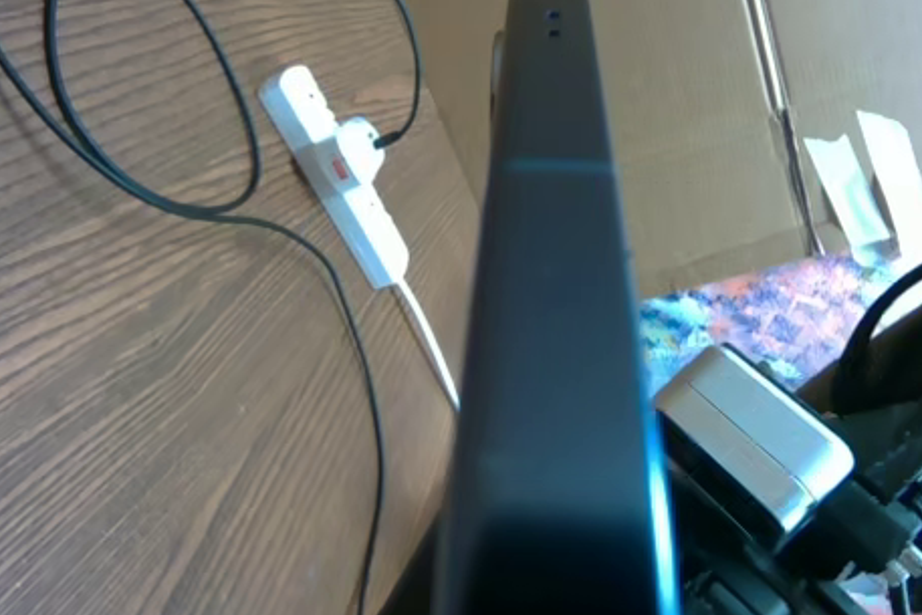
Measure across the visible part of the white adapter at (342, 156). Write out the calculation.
True span: about 20.1 cm
Edges: (290, 69), (406, 263)
Span in the image = sqrt((406 - 290)^2 + (263 - 69)^2) = 226 px
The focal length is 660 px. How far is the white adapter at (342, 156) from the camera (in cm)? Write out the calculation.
Depth = focal length * true span / span in the image = 660 * 20.1 / 226 = 58.7 cm
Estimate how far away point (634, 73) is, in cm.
85.9
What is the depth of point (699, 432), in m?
0.149
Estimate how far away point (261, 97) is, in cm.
52.5
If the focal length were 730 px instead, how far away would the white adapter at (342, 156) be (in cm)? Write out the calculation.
Depth = focal length * true span / span in the image = 730 * 20.1 / 226 = 64.9 cm
